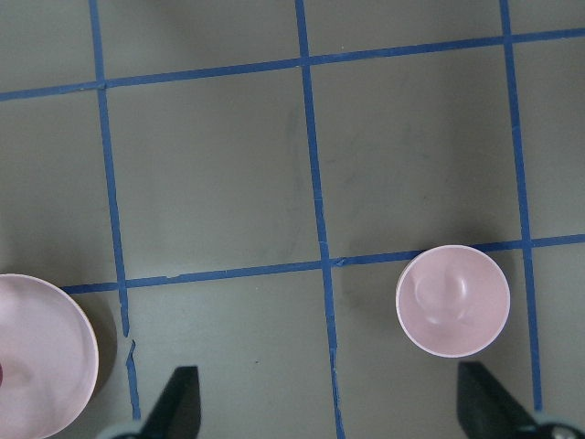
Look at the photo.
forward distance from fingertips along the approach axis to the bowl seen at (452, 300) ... 330 mm
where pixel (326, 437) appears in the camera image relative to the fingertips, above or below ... below
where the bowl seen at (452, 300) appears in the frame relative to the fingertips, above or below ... above
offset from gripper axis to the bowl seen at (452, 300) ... right by 168 mm; down by 69 mm
